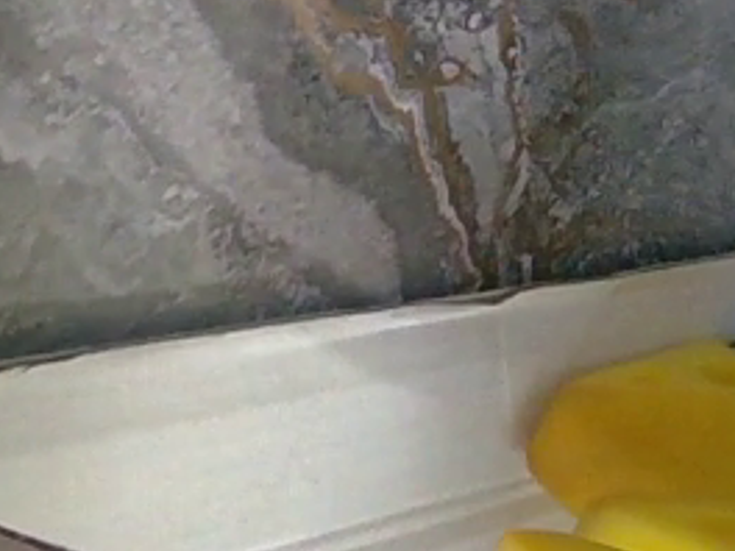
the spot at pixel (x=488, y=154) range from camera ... 15.4 cm
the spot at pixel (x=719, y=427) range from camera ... 16.3 cm
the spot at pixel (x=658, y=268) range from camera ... 18.0 cm
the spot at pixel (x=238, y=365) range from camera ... 13.7 cm
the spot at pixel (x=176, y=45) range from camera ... 12.0 cm
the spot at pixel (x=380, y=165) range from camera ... 14.3 cm
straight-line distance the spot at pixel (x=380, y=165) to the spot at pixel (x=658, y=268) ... 5.9 cm
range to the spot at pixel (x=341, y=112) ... 13.7 cm
